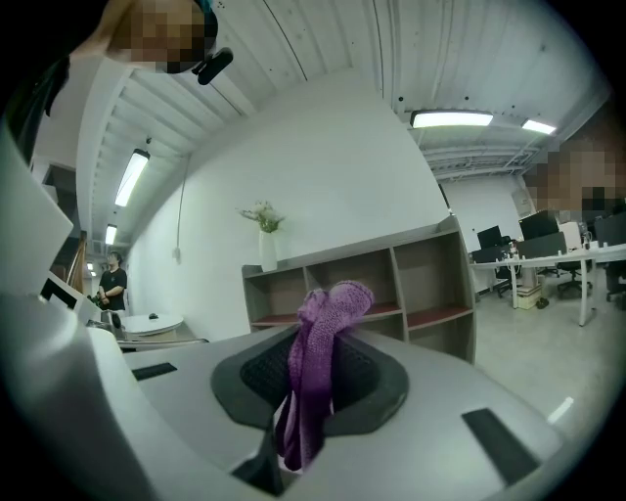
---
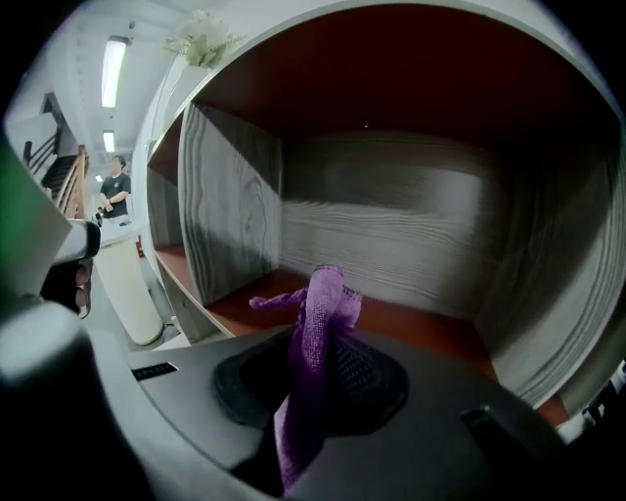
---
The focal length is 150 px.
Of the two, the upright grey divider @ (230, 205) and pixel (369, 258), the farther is pixel (369, 258).
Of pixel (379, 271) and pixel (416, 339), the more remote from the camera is pixel (379, 271).
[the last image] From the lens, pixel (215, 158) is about 4.5 in away.
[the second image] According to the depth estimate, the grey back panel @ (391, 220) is 6.1 in from the camera.
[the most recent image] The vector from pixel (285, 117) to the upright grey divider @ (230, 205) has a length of 4.5 in.
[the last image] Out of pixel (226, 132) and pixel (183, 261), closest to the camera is pixel (226, 132).
